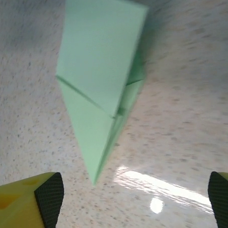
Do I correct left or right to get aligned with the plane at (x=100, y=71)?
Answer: Left.
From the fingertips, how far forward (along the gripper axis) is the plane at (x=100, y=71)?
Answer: 11.7 centimetres.
